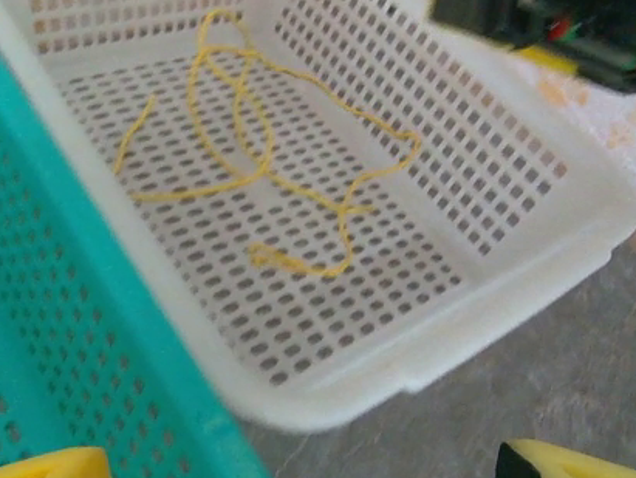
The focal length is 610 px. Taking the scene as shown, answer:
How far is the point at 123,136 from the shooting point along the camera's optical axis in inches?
15.12

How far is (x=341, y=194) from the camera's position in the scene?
0.411 meters

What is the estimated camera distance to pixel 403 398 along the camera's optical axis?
336 millimetres

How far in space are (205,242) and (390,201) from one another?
0.136 m

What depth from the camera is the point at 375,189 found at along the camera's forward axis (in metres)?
0.423

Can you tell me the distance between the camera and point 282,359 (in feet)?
1.052

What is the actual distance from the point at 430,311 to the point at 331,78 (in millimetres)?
194

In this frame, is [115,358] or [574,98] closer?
[115,358]

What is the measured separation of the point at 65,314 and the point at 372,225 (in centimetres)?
21.7

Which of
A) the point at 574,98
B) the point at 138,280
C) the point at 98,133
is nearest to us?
the point at 138,280

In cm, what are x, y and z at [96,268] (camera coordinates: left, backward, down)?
(7.8, -21.0, 1.0)

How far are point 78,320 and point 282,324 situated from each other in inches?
5.04

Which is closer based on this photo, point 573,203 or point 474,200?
point 573,203

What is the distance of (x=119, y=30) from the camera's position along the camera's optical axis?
1.386 ft

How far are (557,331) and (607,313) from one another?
1.99 inches

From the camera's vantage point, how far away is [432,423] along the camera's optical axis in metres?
0.332

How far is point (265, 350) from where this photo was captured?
12.81 inches

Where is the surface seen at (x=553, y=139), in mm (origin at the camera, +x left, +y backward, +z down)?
(-135, -356, -57)

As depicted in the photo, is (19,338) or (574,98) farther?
(574,98)

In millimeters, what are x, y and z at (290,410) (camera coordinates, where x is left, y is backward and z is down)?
(9, -198, 56)

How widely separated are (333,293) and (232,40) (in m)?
0.236

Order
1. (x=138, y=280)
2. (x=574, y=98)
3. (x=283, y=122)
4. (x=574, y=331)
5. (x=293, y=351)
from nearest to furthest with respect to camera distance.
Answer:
(x=138, y=280) < (x=293, y=351) < (x=574, y=331) < (x=283, y=122) < (x=574, y=98)

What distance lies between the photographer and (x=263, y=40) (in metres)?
0.487
